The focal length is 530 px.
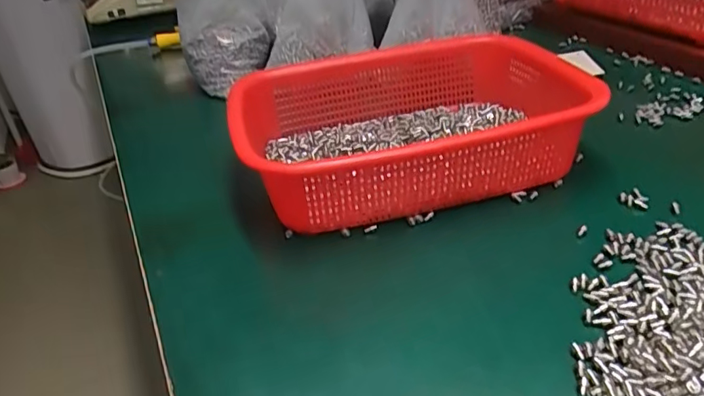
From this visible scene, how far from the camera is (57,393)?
2.059 meters

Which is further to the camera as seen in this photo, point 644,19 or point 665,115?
point 644,19

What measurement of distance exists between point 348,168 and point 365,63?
213 millimetres

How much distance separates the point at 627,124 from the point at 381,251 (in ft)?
0.933

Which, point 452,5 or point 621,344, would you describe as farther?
point 452,5

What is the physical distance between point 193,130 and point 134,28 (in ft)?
1.143

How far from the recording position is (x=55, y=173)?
246.1cm

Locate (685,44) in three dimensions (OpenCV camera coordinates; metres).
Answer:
(0.373, -0.171, 0.589)

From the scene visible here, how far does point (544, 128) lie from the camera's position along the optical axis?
37.4 cm

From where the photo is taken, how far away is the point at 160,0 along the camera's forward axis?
3.549ft

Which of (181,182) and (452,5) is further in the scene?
(181,182)

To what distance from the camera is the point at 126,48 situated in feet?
3.144

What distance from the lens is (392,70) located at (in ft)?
1.735

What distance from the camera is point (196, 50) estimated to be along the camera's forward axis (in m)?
0.678

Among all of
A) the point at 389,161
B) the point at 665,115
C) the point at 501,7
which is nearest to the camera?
the point at 389,161

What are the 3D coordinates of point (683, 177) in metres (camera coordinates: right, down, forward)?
(0.263, -0.016, 0.418)

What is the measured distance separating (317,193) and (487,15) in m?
0.411

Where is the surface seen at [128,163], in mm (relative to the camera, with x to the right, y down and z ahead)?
(-460, -71, 1083)

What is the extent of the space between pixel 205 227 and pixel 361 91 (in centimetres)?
21.8

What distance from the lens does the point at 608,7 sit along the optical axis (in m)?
0.645

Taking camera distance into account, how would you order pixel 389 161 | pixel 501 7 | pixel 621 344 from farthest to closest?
pixel 501 7, pixel 389 161, pixel 621 344

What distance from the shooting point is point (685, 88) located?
54.8 cm

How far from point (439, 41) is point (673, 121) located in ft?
0.773
